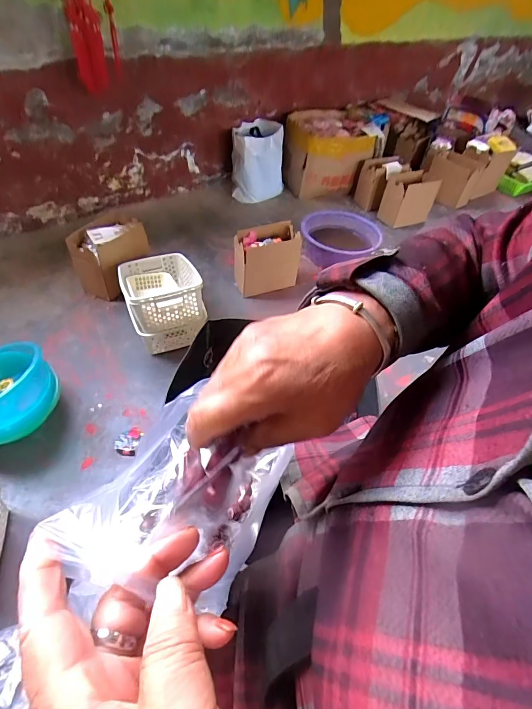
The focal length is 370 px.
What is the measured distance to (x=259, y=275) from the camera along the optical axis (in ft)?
3.98

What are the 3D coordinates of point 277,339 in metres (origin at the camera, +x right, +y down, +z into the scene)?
(0.007, -0.009, 0.220)

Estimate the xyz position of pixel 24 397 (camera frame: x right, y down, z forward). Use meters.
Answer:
(-0.524, 0.093, 0.813)

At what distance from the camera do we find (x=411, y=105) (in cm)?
222.7

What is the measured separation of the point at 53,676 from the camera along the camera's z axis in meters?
0.13

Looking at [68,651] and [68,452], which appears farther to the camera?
[68,452]

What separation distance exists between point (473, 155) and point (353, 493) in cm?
209.1

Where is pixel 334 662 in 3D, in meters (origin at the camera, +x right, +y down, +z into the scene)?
(0.033, 0.150, 0.182)

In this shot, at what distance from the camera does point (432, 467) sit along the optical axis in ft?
0.67

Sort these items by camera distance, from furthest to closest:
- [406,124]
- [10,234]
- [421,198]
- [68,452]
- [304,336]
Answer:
[406,124]
[421,198]
[10,234]
[68,452]
[304,336]

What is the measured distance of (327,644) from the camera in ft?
0.64

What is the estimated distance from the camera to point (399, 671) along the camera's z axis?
15.3cm

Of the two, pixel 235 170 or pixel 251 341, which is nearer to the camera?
pixel 251 341

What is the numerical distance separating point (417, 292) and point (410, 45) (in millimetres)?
2546

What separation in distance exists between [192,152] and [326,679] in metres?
1.82

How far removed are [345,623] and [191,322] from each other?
2.913 ft

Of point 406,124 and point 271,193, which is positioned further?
point 406,124

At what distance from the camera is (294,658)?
229 mm

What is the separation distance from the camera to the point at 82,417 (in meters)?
0.91

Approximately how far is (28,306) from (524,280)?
4.122 feet

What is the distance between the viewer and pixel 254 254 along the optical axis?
1158 mm

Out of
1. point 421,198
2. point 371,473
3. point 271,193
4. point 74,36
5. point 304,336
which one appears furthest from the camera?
point 271,193

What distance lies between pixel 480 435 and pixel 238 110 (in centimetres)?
188.5
